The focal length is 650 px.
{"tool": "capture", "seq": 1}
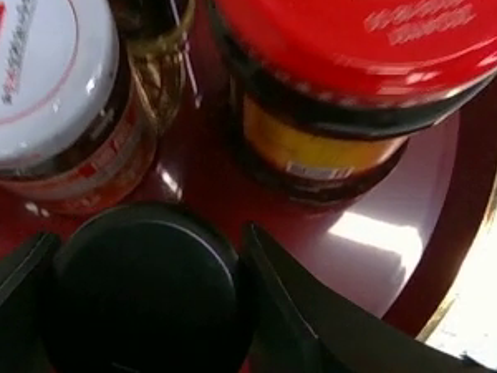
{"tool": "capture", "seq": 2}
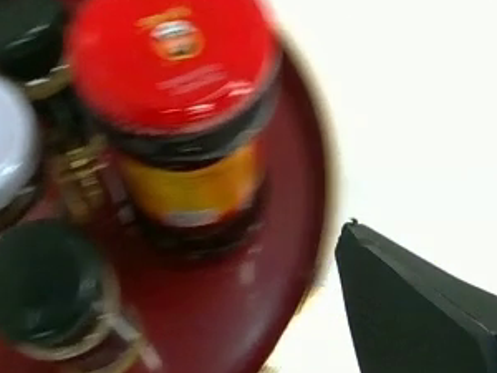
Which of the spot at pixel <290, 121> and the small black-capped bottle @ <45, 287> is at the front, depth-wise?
The small black-capped bottle @ <45, 287>
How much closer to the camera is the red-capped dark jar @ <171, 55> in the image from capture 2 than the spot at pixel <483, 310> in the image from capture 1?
4.3 cm
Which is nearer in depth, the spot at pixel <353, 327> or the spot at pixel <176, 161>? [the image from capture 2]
The spot at pixel <353, 327>
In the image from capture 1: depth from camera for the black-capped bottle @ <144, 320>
~11.3 cm
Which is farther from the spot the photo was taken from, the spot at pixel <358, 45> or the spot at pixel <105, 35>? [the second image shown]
The spot at pixel <358, 45>
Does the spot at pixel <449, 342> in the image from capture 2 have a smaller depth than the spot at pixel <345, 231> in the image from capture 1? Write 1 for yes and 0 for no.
1
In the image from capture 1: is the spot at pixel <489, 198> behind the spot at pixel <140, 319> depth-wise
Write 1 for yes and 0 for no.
1
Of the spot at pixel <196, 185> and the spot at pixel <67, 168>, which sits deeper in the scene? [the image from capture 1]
The spot at pixel <196, 185>
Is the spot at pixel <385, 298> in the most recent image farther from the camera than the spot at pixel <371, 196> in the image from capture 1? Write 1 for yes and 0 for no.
0
